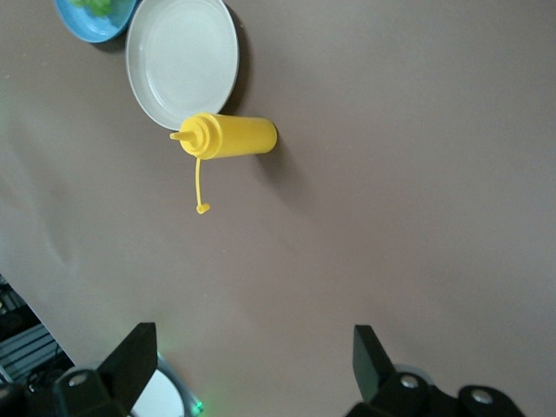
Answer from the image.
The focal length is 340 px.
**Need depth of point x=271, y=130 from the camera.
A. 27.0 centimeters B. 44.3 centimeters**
B. 44.3 centimeters

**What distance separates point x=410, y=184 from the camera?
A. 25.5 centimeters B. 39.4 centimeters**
B. 39.4 centimeters

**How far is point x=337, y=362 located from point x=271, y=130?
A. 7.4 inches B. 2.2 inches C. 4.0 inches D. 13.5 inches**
D. 13.5 inches

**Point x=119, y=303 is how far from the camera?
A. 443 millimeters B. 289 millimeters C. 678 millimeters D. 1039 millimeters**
C. 678 millimeters

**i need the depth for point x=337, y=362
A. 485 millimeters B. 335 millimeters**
A. 485 millimeters

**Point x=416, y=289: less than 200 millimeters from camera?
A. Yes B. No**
B. No

